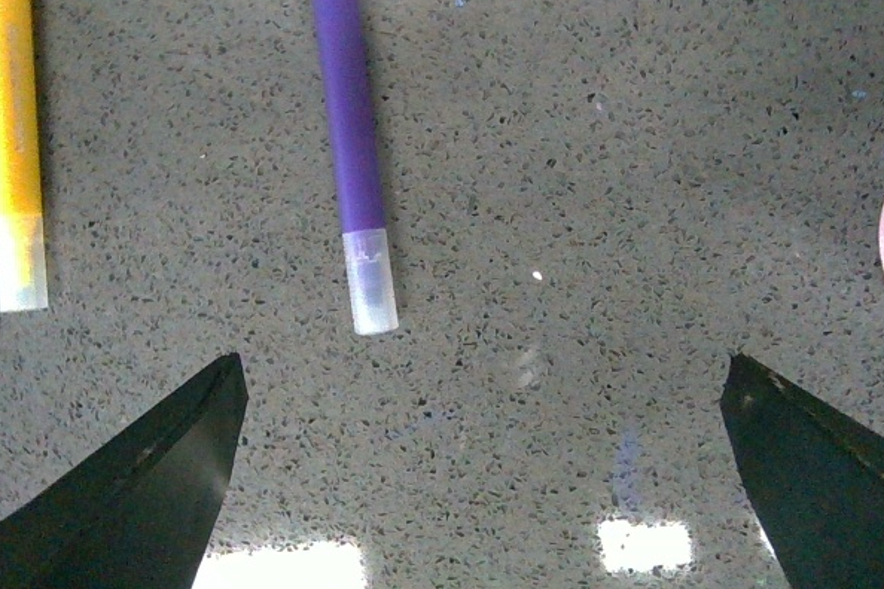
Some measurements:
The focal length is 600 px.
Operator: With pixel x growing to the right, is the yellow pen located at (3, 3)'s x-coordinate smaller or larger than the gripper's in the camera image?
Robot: Smaller.
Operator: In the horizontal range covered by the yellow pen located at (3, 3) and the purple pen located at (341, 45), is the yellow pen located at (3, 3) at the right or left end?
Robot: Left.
